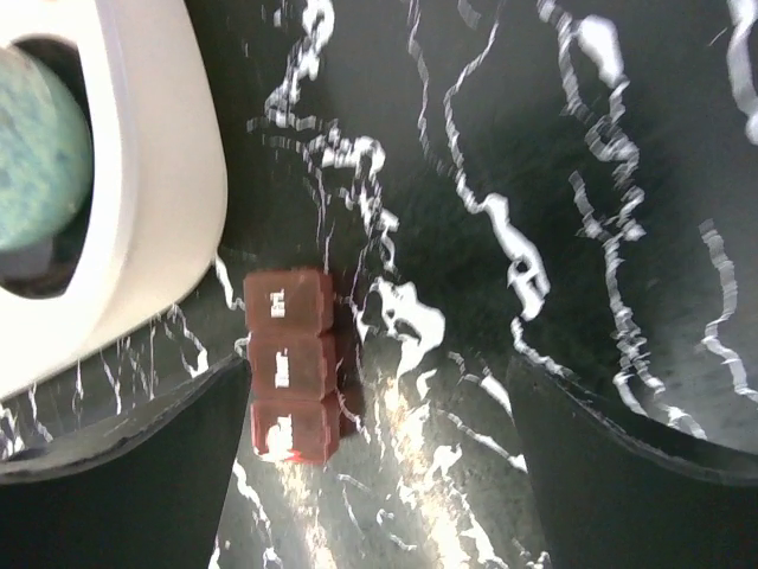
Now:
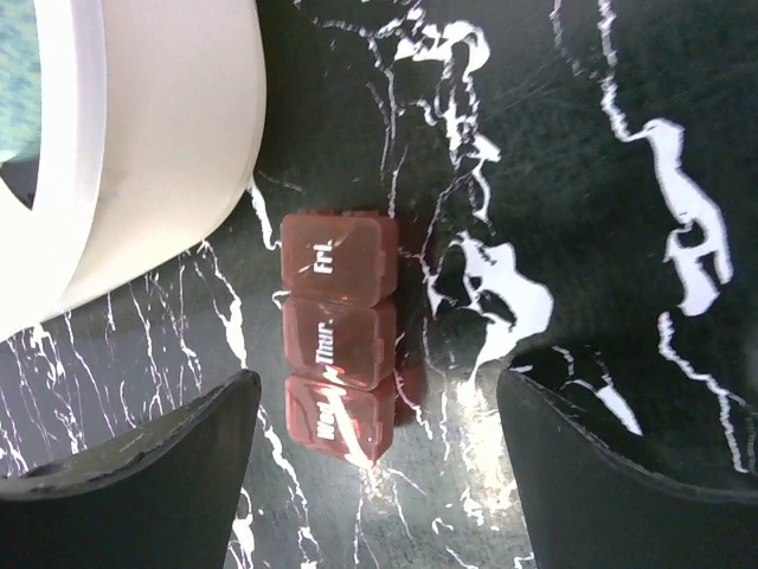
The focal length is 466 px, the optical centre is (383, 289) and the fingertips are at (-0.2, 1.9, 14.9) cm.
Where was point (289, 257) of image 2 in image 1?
[251, 306]
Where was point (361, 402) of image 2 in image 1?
[312, 411]
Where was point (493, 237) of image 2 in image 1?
[399, 279]
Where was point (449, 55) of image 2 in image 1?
[359, 159]
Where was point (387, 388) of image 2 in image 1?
[332, 402]
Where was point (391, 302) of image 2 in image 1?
[330, 335]
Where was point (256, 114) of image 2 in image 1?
[222, 205]
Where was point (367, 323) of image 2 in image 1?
[313, 347]
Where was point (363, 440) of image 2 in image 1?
[315, 442]
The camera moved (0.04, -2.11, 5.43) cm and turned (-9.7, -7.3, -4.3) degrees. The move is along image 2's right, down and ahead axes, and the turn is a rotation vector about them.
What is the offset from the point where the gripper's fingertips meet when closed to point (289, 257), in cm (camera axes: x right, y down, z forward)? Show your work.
Same point in image 1: (251, 306)
Lens distortion: small
Without the rotation = (251, 306) rotated by (9.7, 7.3, 4.3) degrees = (314, 220)
Disparity in y = 220 - 257 = -37 px
Pixels from centre = 220 - 289 = -69 px
Depth = (focal length × move down - pixels from centre × move ahead) / disparity = (466 × (-2.11) - (-69) × 5.43) / (-37) = (-983.26 - (-374.67)) / (-37) = -608.59 / (-37) = 16.4 cm
Right of the camera = (x - centre x) × depth / focal length = (289 - 383) × 16.4 / 466 = -3.3 cm
Down from the camera = (y - centre y) × depth / focal length = (257 - 289) × 16.4 / 466 = -1.1 cm
From the fingertips = (right, down, depth) - fingertips = (-3.3, -1.1, 16.4) - (-0.2, 1.9, 14.9) = (-3.1, -3.0, 1.5) cm
Would closing now pinch that exact spot? no
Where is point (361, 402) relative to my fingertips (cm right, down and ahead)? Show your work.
Same point in image 1: (312, 411)
Lens distortion: small
Without the rotation = (312, 411) rotated by (9.7, 7.3, 4.3) degrees = (367, 325)
Disparity in y = 325 - 402 = -77 px
Pixels from centre = 325 - 289 = 36 px
Depth = (focal length × move down - pixels from centre × move ahead) / disparity = (466 × (-2.11) - 36 × 5.43) / (-77) = (-983.26 - 195.48) / (-77) = -1178.74 / (-77) = 15.3 cm
Right of the camera = (x - centre x) × depth / focal length = (361 - 383) × 15.3 / 466 = -0.7 cm
Down from the camera = (y - centre y) × depth / focal length = (402 - 289) × 15.3 / 466 = 3.7 cm
From the fingertips = (right, down, depth) - fingertips = (-0.7, 3.7, 15.3) - (-0.2, 1.9, 14.9) = (-0.5, 1.8, 0.4) cm
Would closing now pinch that exact spot? maybe
